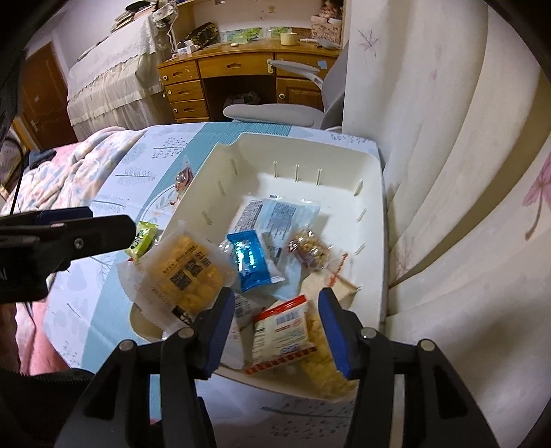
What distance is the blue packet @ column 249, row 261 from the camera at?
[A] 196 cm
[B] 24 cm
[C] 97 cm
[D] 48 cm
B
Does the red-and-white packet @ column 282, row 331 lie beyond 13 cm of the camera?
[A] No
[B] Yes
B
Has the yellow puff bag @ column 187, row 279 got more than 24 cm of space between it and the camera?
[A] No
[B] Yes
A
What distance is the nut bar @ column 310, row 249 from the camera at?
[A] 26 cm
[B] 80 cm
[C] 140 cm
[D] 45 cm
A
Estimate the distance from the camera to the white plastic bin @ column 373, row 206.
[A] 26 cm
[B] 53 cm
A
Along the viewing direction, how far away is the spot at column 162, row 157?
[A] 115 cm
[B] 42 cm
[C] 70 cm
B
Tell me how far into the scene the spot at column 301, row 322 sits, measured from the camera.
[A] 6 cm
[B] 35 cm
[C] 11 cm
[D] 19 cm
D
